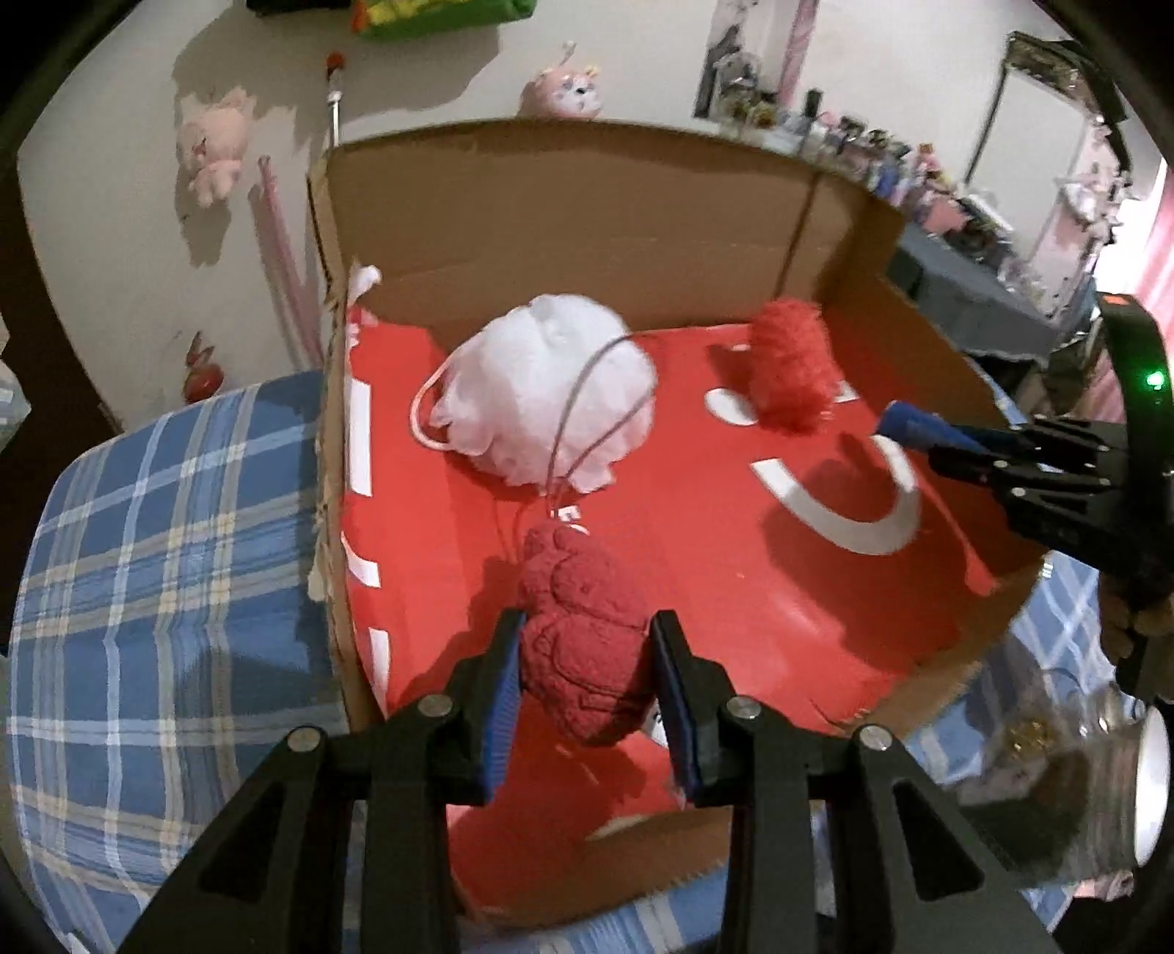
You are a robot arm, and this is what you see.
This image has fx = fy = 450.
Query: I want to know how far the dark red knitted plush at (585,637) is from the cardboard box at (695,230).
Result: Around 0.238 m, point to point.
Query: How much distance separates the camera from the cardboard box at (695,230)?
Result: Estimated at 0.224 m.
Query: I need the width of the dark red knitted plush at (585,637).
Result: Somewhere near 0.032 m.
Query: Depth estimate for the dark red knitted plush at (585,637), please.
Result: Maybe 0.104 m.
